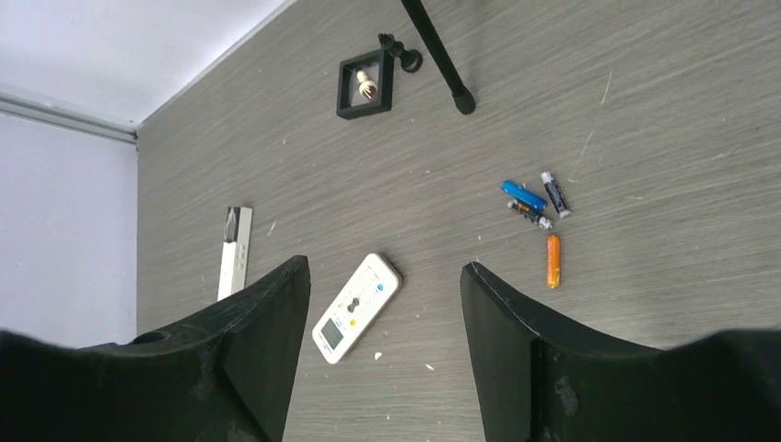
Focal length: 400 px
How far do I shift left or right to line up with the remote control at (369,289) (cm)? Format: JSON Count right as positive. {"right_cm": -2.2}
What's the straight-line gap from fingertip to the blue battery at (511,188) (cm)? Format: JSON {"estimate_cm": 23.7}
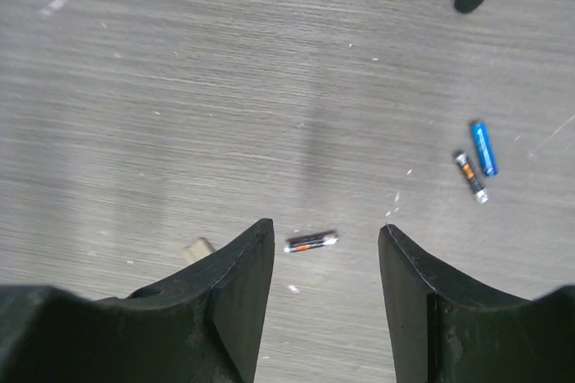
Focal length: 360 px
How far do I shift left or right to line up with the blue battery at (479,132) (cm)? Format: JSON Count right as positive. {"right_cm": 11.4}
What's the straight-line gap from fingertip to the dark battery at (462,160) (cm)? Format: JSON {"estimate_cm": 16.6}
